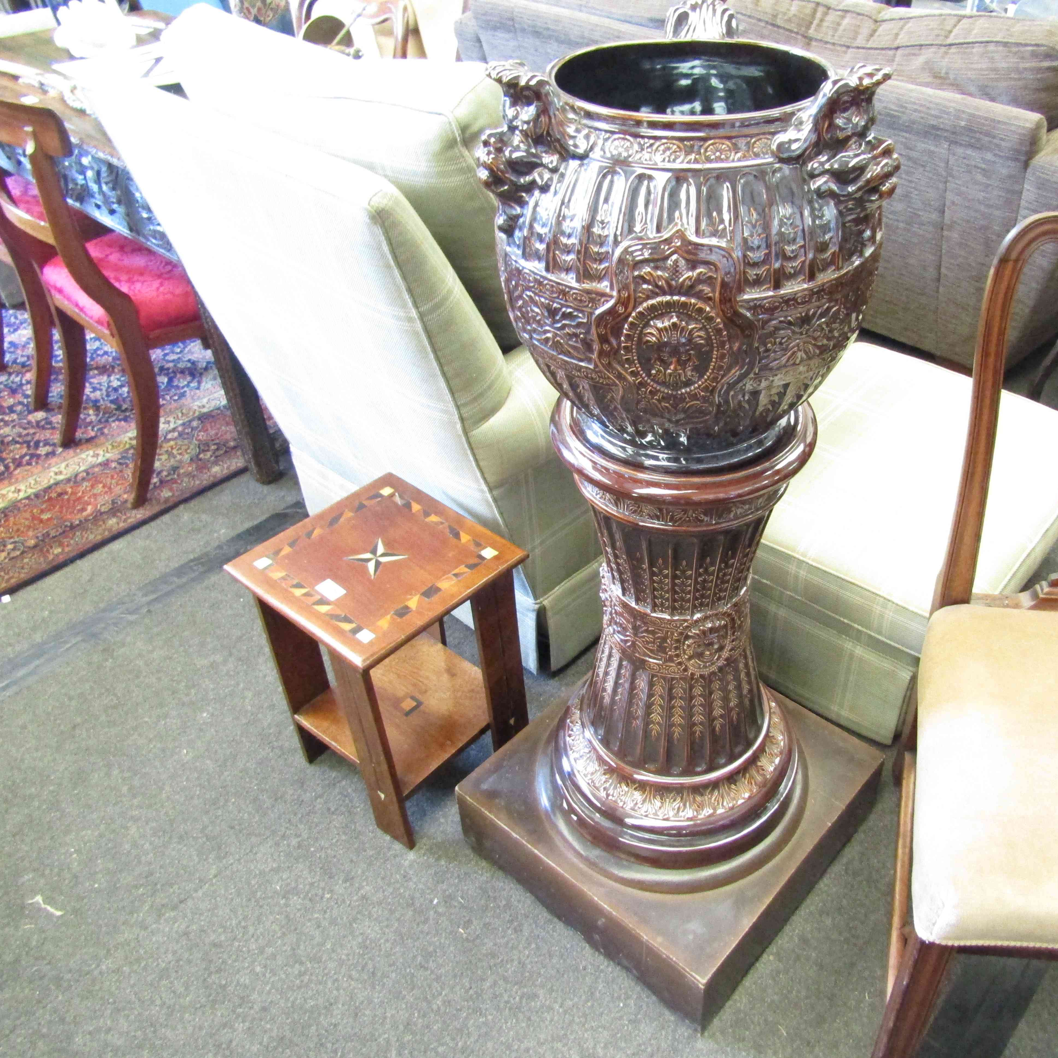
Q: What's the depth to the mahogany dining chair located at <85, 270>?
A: The distance between the lens and the mahogany dining chair located at <85, 270> is 208.3 centimetres.
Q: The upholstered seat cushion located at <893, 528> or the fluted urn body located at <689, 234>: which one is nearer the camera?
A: From the camera's viewpoint, the closer of the upholstered seat cushion located at <893, 528> and the fluted urn body located at <689, 234> is the fluted urn body.
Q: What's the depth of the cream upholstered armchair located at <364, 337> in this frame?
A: From where the picture was taken, the cream upholstered armchair located at <364, 337> is about 155.4 centimetres away.
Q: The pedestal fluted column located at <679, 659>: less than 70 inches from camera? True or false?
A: True.
